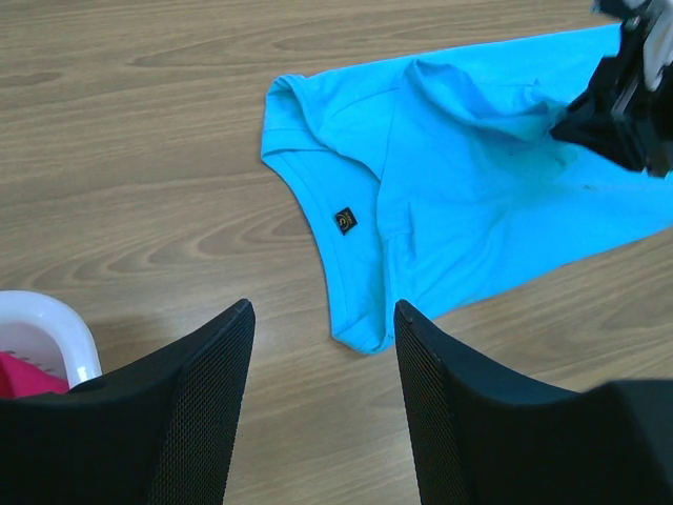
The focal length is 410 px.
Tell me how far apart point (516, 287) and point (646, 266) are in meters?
0.138

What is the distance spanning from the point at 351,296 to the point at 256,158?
13.6cm

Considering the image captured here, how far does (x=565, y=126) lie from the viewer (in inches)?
12.68

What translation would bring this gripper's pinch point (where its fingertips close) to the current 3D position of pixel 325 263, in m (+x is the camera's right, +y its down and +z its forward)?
(-0.004, -0.014, 0.171)

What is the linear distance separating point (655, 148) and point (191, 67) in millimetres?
347

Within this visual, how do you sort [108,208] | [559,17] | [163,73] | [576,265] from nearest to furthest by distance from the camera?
1. [108,208]
2. [163,73]
3. [576,265]
4. [559,17]

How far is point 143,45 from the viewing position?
0.341 metres

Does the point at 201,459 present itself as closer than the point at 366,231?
Yes

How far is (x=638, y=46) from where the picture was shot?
0.227 m

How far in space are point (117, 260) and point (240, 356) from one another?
8.44 inches

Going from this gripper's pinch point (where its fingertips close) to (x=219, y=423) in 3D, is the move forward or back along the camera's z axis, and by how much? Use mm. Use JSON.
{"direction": "back", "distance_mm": 43}

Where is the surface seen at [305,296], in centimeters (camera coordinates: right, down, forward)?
(-2.6, 2.9, 31.5)

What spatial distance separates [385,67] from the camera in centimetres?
37.0

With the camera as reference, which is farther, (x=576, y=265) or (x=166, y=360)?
(x=576, y=265)

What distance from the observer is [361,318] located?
31.3 cm

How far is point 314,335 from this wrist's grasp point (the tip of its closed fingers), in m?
0.165

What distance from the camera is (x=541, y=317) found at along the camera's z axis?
0.346 meters

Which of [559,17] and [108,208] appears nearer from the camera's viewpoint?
[108,208]

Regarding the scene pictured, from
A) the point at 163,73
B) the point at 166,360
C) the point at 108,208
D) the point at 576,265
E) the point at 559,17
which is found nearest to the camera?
the point at 166,360

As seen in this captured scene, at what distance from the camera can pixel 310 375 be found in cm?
30.2

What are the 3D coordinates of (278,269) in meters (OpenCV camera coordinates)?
(-0.047, 0.009, 0.316)

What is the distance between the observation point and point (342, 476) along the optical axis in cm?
28.9

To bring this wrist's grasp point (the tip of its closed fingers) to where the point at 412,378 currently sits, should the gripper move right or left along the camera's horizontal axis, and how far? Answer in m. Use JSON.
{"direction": "right", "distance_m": 0.026}

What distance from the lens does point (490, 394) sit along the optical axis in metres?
0.066

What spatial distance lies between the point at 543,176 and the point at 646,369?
0.190 m

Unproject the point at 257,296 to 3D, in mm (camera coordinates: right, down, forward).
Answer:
(-61, 29, 308)

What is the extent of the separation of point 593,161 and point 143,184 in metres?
0.402
